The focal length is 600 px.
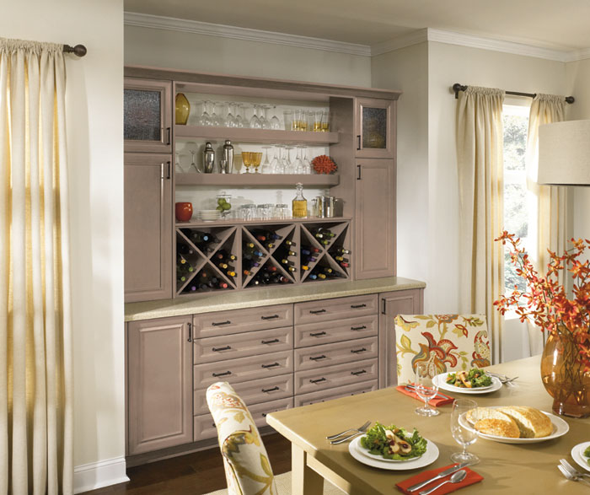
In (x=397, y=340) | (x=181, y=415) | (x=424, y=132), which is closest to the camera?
(x=397, y=340)

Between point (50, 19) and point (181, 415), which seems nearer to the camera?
point (50, 19)

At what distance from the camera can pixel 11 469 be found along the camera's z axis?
290 centimetres

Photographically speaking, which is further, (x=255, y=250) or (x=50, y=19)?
(x=255, y=250)

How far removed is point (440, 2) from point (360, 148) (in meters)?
1.13

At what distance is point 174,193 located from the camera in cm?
366

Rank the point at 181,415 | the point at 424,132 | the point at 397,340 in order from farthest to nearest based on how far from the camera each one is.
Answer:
the point at 424,132 > the point at 181,415 > the point at 397,340

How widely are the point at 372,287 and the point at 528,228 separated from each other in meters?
1.72

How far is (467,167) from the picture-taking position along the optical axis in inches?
175

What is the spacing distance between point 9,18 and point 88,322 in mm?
1486

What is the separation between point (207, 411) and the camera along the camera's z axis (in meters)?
3.59

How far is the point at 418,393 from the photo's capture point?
2098mm

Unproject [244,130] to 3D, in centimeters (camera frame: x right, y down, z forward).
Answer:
(-33, -78, 401)

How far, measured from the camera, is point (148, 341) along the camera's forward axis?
3363 mm

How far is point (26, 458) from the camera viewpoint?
9.39 ft

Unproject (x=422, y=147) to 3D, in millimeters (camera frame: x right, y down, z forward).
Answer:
(918, -721, 4348)

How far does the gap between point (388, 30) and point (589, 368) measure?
2985mm

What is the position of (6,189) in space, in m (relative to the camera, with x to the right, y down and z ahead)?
(-1.33, -0.27, 2.78)

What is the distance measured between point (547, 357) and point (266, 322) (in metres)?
1.95

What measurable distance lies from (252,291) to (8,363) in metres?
1.59

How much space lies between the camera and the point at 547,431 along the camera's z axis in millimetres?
1902

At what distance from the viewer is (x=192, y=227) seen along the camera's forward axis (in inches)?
149
